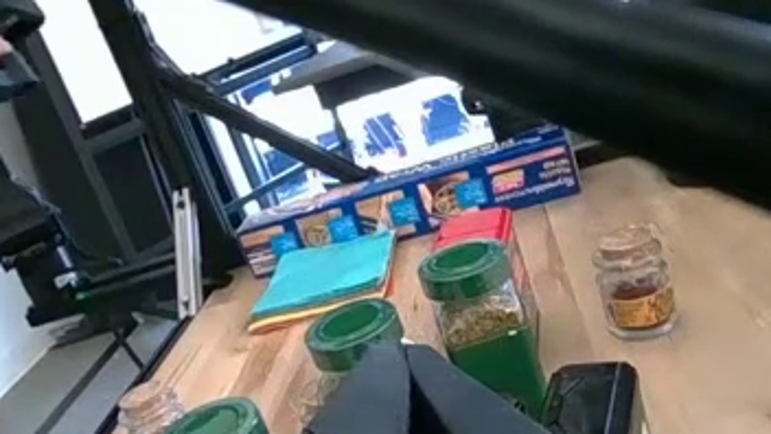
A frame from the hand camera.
Prompt: I need the approach-axis distance from the fingertips to the black box @ 588,410. [inches] Answer in JSON.
Response: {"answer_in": 4.9}

Prompt: Need to align with the black box @ 588,410: what's my horizontal and vertical correction (inches)? Answer in JSON. Positive means right and up.
Response: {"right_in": 3.1, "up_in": -3.5}

